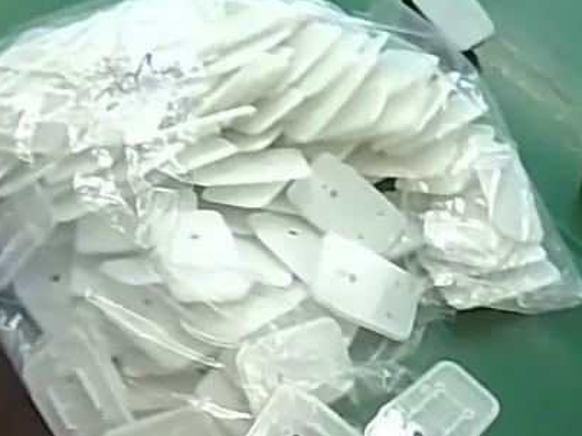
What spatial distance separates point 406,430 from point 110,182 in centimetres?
20.5

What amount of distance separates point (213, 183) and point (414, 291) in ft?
0.434

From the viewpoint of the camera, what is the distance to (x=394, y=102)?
1.627 feet

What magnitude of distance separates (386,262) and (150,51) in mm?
188

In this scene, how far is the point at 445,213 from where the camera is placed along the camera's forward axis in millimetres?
485

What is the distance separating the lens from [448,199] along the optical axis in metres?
0.491

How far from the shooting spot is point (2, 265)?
476mm

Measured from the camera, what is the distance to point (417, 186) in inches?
19.19

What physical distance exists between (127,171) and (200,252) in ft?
0.187

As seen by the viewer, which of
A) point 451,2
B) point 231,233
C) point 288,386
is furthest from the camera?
point 451,2

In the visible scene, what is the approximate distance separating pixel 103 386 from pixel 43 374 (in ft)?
0.116

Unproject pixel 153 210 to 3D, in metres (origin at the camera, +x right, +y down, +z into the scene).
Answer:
(-0.069, -0.003, 0.419)

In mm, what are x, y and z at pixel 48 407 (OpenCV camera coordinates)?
(-125, 98, 427)

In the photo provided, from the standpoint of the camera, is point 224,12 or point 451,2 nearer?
point 224,12

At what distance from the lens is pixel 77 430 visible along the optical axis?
1.378ft

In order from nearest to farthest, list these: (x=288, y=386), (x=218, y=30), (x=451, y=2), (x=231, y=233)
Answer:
1. (x=288, y=386)
2. (x=231, y=233)
3. (x=218, y=30)
4. (x=451, y=2)

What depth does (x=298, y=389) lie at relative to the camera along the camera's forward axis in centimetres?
41.8

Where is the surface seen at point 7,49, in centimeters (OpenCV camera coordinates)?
(-18.0, -10.7, 53.9)

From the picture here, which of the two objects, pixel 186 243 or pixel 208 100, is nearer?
pixel 186 243

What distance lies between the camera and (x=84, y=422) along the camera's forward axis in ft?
1.384

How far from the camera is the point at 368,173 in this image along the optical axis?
51.9cm

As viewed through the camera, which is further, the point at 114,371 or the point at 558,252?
the point at 558,252

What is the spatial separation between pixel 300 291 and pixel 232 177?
0.288 feet
